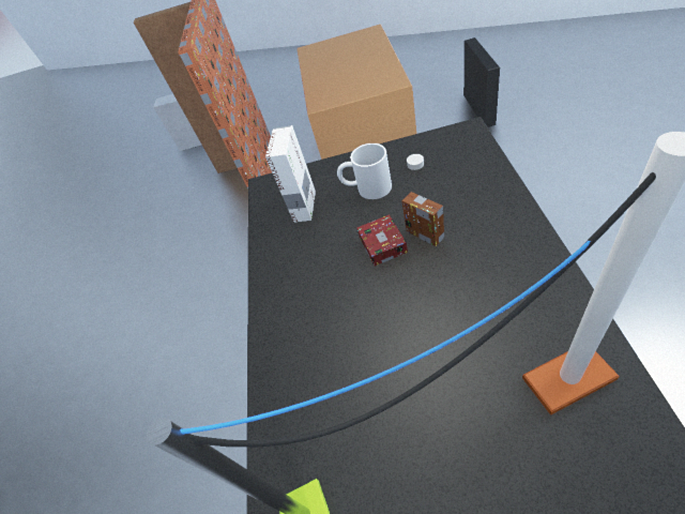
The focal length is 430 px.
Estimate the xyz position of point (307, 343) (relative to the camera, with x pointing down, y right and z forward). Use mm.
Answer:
(147, -59, 728)

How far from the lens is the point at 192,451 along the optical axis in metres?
0.309

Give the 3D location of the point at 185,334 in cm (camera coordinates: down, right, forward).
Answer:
(36.1, -73.0, 198.4)

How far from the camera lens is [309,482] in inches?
22.72

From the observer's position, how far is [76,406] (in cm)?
186.5

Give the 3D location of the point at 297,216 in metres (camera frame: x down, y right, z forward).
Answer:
(-0.086, -0.097, 0.908)

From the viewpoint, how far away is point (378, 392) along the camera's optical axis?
2.127 ft

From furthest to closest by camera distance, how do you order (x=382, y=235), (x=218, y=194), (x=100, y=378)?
(x=218, y=194), (x=100, y=378), (x=382, y=235)

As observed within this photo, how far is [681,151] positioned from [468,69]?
2466 mm

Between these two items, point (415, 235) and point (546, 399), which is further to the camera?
point (415, 235)

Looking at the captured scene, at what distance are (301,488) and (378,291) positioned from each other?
0.336 metres

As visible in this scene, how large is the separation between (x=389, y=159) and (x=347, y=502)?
704 mm

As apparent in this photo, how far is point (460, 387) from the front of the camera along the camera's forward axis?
62.7cm

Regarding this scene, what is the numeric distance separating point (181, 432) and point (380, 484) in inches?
14.38

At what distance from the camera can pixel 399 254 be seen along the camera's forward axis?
80.0cm

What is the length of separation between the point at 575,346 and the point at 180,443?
454 mm

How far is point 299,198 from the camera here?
0.866 meters

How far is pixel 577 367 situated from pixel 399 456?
0.858 ft

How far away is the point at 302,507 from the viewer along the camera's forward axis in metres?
0.525

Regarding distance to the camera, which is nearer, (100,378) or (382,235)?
(382,235)

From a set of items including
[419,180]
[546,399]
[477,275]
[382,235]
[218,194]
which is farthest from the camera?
[218,194]

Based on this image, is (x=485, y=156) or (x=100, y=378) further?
(x=100, y=378)

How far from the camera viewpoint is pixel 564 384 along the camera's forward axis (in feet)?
1.916
